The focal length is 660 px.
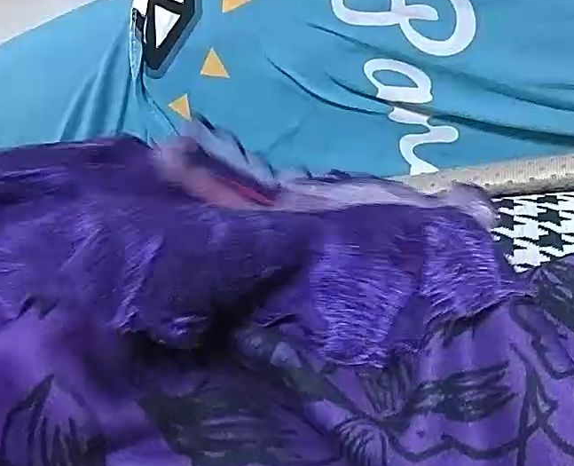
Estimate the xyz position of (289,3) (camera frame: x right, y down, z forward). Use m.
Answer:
(-0.001, -0.145, 0.402)

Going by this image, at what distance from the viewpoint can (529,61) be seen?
363 mm

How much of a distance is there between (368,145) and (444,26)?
89mm

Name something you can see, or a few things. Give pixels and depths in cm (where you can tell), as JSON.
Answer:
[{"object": "purple garment", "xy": [316, 364]}, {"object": "long blue printed pillow", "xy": [530, 25], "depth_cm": 35.8}]

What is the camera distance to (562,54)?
355 millimetres

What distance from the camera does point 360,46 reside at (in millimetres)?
394

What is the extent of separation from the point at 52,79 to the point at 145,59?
8.7 cm

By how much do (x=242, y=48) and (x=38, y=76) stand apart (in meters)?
0.17

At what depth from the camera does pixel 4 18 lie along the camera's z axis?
57.2 cm

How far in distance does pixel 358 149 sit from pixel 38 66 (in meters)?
0.26

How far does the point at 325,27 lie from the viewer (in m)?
0.40

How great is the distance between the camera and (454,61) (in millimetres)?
378

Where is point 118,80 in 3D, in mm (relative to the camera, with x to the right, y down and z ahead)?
(-120, -110, 452)

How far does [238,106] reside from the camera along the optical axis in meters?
0.43

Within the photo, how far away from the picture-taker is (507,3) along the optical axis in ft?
1.18
